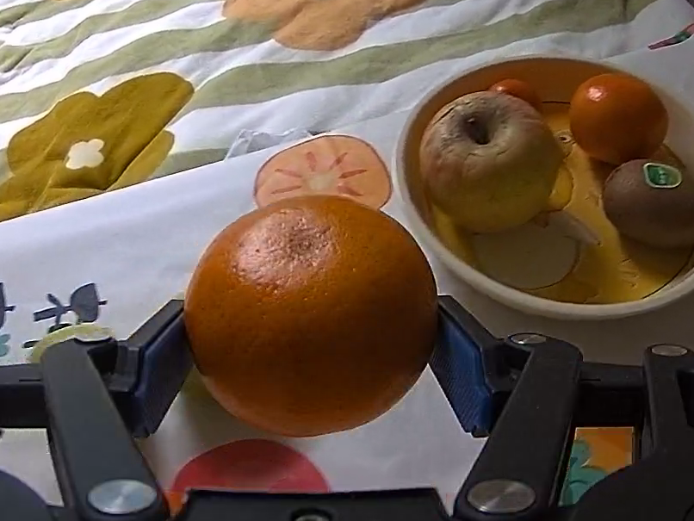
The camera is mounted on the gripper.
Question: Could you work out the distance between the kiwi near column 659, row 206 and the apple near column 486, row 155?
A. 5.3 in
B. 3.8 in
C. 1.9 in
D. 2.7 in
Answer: B

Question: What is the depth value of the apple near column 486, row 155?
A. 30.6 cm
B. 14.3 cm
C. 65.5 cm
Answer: A

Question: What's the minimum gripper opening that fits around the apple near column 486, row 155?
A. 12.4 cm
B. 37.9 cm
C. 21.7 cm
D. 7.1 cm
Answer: D

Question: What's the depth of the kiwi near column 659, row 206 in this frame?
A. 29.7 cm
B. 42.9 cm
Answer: A

